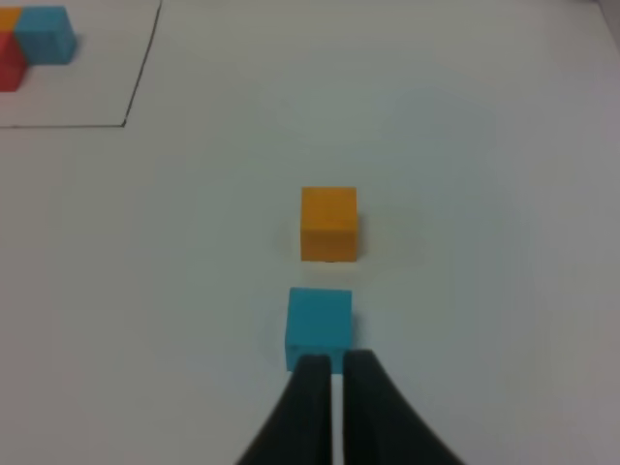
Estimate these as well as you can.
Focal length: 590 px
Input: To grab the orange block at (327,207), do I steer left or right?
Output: right
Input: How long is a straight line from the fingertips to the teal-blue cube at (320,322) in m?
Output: 0.252 m
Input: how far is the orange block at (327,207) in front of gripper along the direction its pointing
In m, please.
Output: 0.300 m
